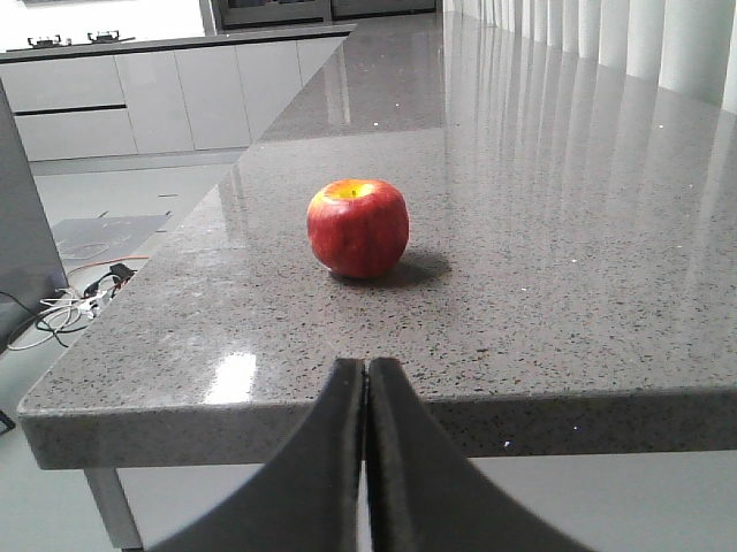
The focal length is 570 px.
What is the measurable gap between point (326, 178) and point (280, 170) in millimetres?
78

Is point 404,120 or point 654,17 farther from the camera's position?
point 654,17

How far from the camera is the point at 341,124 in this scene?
35.98 inches

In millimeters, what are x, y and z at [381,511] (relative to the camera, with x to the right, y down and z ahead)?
(2, 35, 78)

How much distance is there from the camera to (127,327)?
0.375 meters

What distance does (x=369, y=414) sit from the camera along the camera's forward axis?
0.102m

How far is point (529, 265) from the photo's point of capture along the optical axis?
40.9 centimetres

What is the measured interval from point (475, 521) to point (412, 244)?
15.63 inches

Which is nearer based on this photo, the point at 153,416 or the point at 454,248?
the point at 153,416

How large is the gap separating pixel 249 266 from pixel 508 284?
0.198 m

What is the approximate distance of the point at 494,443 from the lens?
0.291 meters

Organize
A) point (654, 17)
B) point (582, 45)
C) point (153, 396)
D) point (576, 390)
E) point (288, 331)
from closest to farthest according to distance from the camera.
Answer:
point (576, 390) < point (153, 396) < point (288, 331) < point (654, 17) < point (582, 45)

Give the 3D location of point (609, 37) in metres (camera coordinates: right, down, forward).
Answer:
(0.517, -0.470, 1.215)

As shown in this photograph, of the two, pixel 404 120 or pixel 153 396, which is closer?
pixel 153 396

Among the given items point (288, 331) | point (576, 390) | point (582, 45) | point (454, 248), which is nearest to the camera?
point (576, 390)

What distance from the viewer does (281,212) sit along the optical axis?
560 millimetres

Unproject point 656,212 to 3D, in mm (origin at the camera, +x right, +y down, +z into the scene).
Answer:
(245, -39, 483)

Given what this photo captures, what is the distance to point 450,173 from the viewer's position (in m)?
0.633

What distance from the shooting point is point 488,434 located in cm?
28.9

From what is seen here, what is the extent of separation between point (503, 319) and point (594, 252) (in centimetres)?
12.2

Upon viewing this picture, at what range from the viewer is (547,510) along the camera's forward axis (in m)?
0.332

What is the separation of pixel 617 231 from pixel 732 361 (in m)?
0.176

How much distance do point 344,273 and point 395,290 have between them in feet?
0.124
